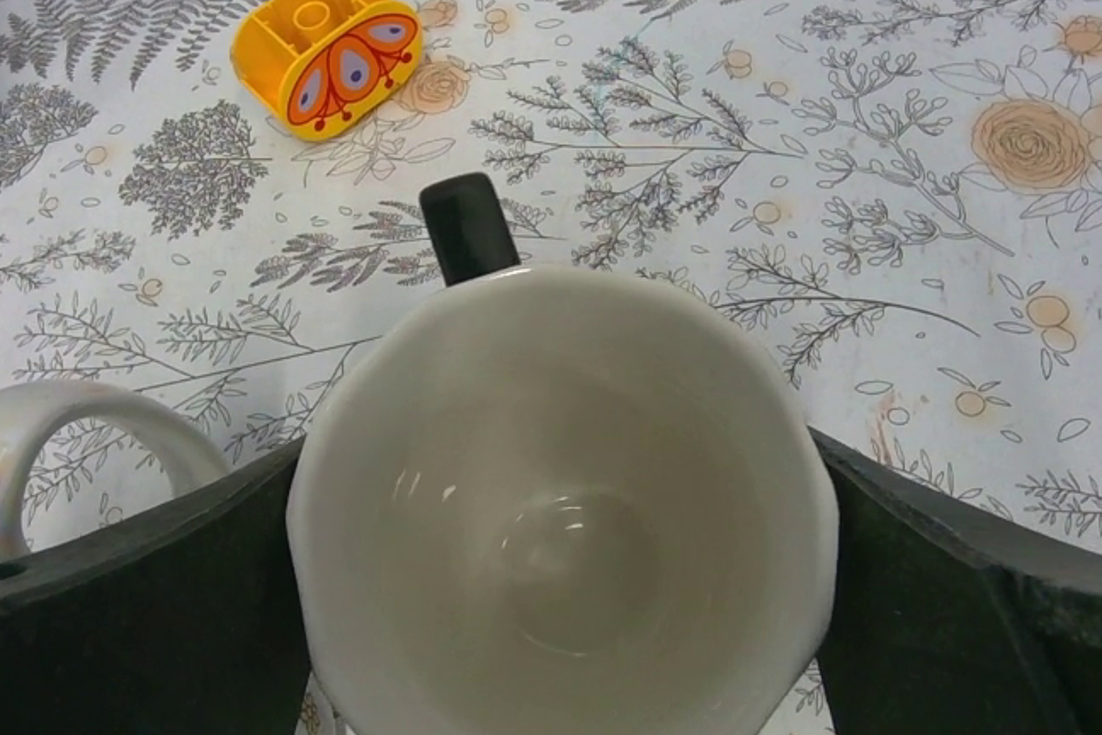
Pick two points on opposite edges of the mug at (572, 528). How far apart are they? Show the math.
True span ~ 7.9 cm
Endpoints: (323, 411), (817, 644)
Span in pixels = sqrt((817 - 323)**2 + (644 - 411)**2) = 546 px
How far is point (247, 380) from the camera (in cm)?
24.9
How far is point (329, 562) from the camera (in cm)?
10.7
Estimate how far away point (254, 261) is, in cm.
26.8
